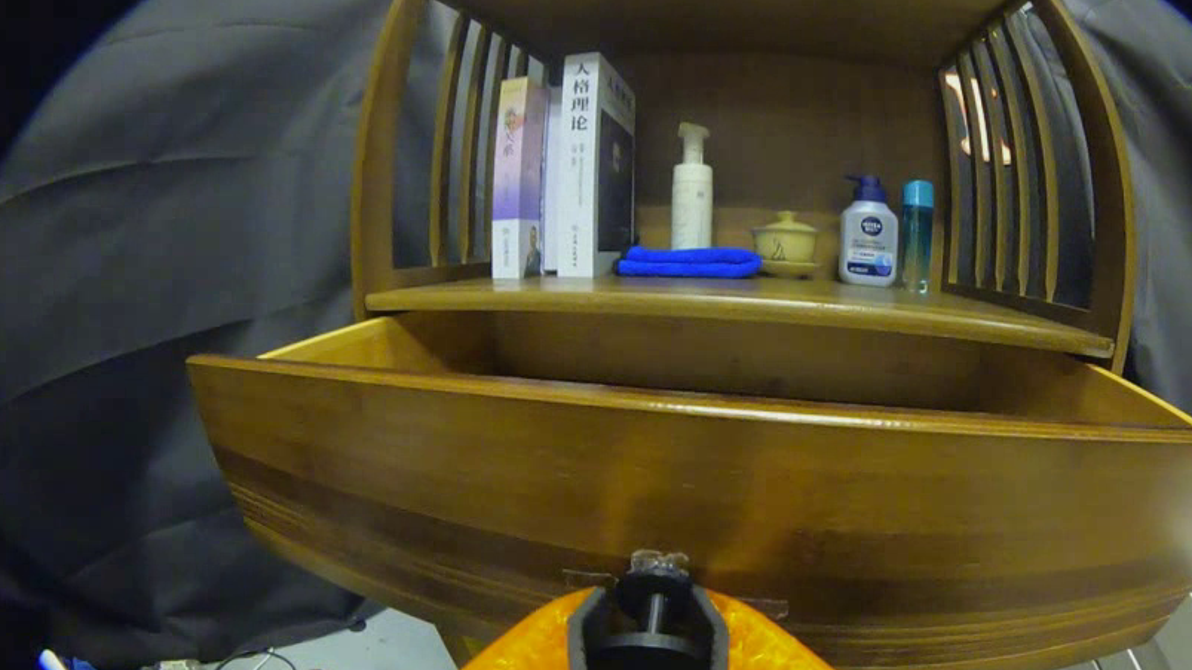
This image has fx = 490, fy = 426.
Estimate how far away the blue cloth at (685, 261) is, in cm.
46.2
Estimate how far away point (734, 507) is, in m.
0.13
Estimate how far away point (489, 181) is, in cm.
43.3
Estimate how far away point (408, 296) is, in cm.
31.0
